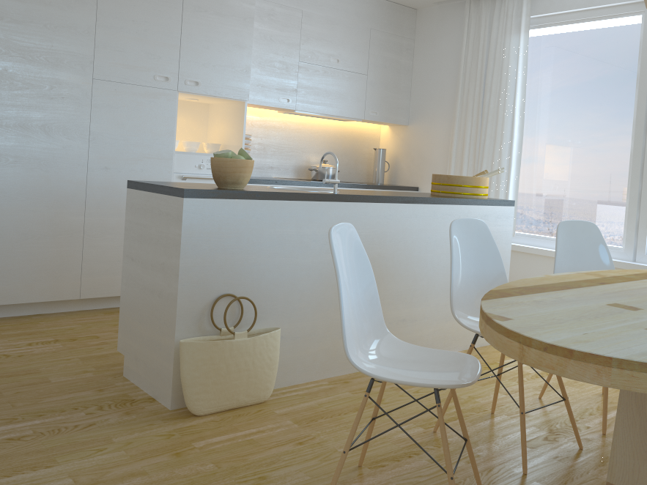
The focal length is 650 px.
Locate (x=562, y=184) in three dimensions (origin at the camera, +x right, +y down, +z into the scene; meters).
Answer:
(1.94, -0.47, 5.20)

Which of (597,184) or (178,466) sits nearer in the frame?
(178,466)

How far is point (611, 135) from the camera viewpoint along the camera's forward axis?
4868 mm

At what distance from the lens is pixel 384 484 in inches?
91.4

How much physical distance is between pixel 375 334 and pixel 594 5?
12.5ft

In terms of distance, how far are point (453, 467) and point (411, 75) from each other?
458 cm

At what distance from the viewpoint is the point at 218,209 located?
9.38 ft

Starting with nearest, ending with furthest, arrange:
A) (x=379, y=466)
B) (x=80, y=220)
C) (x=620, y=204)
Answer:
(x=379, y=466)
(x=80, y=220)
(x=620, y=204)

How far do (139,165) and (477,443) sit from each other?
293 centimetres

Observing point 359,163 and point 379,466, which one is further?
point 359,163

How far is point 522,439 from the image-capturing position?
2497 mm

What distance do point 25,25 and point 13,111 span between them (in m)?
0.53

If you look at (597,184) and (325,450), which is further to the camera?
(597,184)

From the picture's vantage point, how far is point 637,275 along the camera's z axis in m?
2.69

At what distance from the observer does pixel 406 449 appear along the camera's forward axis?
261cm

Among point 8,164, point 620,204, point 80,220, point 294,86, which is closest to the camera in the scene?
point 8,164

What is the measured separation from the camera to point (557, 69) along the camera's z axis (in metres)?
5.19

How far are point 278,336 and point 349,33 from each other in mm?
3600

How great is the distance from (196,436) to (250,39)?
3237 mm

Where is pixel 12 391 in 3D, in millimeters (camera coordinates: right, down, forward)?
(-1366, 652, 2950)

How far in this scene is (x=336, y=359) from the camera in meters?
3.43

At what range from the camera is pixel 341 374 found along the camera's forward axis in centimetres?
347

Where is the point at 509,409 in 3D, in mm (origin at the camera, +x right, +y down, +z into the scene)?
(883, 787, 3132)
